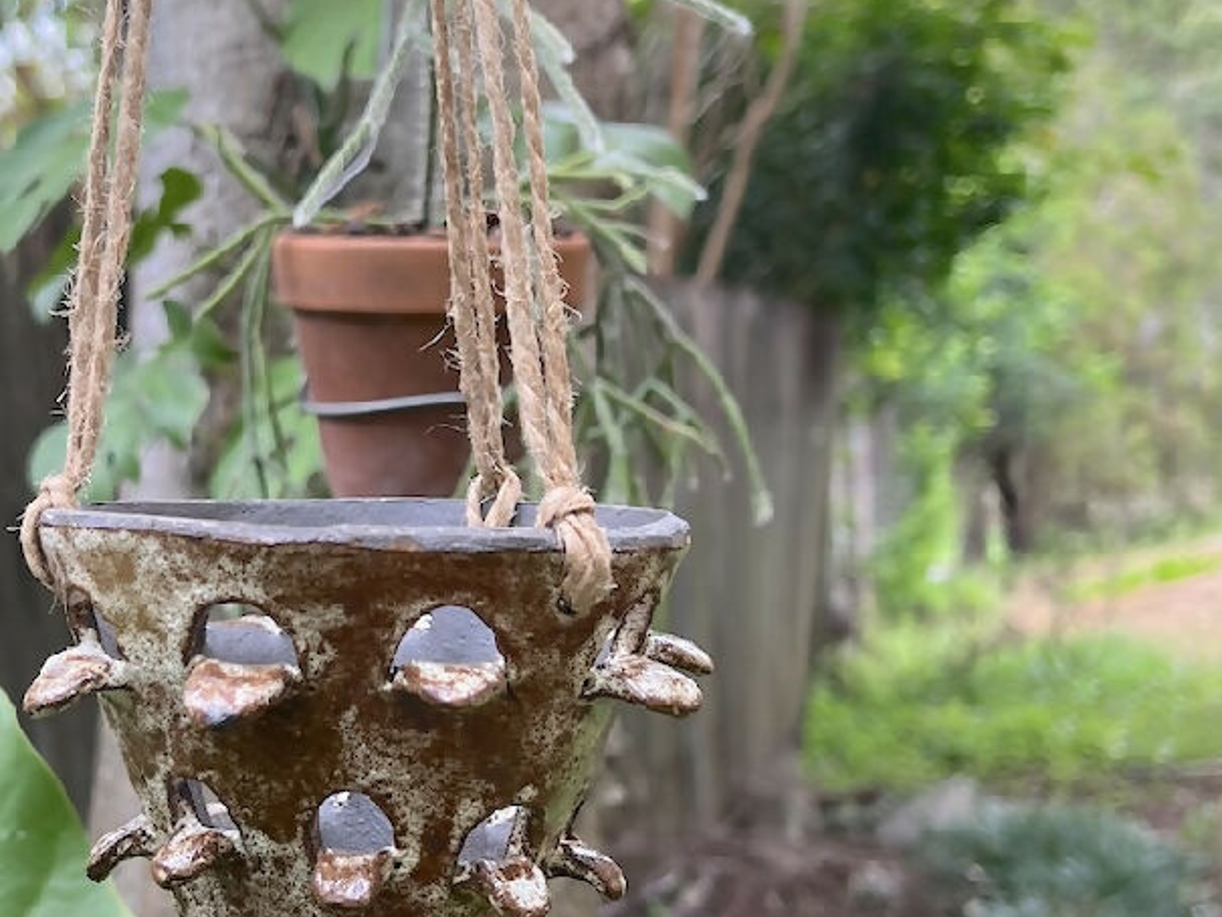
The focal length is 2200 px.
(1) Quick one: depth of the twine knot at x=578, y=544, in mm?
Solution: Maybe 518 mm.
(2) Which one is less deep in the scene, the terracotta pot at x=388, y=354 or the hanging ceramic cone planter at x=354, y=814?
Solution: That's the hanging ceramic cone planter.
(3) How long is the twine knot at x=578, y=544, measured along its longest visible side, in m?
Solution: I'd put the twine knot at x=578, y=544 at 0.029 m.
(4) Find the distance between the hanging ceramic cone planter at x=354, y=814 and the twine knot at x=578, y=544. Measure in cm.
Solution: The distance is about 9.7 cm.
